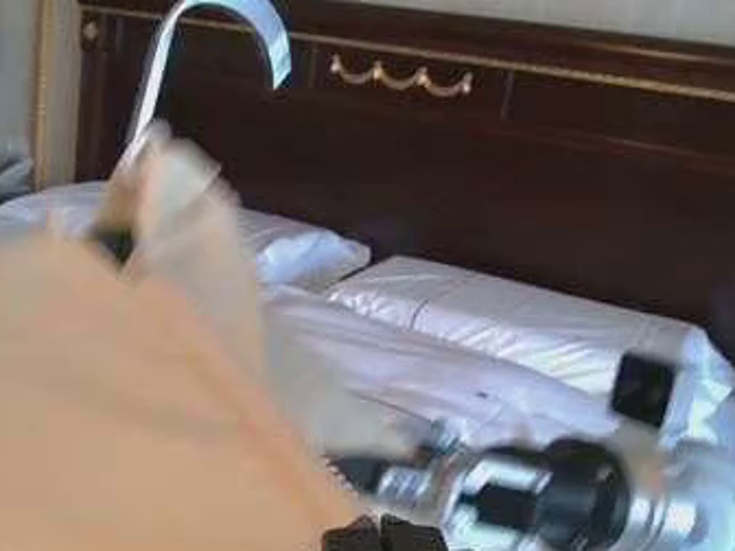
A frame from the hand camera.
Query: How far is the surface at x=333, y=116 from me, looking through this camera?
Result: about 2.07 meters
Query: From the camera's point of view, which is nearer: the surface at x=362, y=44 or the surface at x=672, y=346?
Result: the surface at x=672, y=346
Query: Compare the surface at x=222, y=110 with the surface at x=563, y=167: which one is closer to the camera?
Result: the surface at x=563, y=167
